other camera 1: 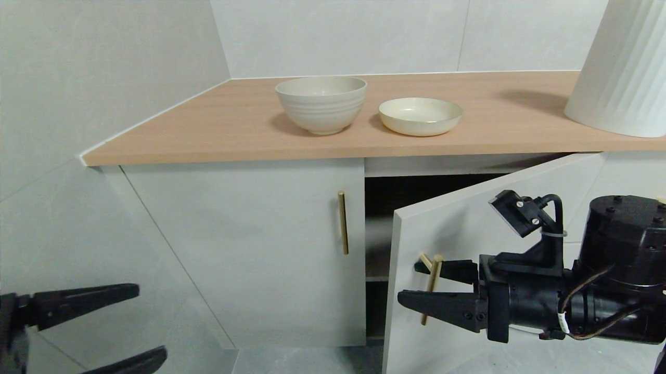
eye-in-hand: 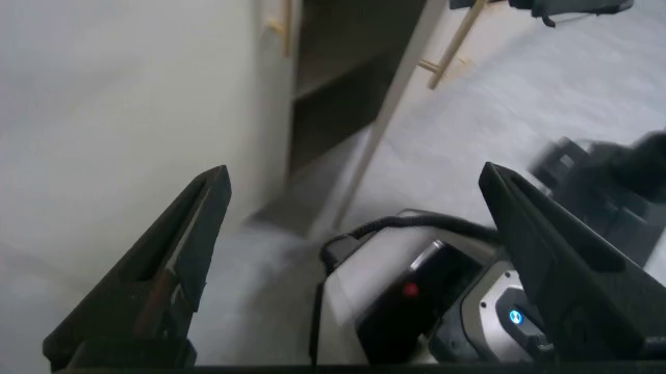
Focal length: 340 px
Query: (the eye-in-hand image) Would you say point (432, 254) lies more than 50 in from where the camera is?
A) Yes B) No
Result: B)
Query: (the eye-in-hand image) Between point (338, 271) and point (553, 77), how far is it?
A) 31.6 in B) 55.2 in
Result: B)
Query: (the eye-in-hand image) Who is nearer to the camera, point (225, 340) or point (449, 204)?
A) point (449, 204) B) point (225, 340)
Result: B)
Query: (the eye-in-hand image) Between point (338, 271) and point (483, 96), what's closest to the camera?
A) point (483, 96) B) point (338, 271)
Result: B)
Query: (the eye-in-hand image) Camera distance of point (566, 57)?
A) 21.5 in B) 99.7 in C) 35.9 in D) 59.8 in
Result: D)
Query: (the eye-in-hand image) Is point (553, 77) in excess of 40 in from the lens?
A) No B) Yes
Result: B)
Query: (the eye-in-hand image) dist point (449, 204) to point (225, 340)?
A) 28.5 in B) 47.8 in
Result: A)
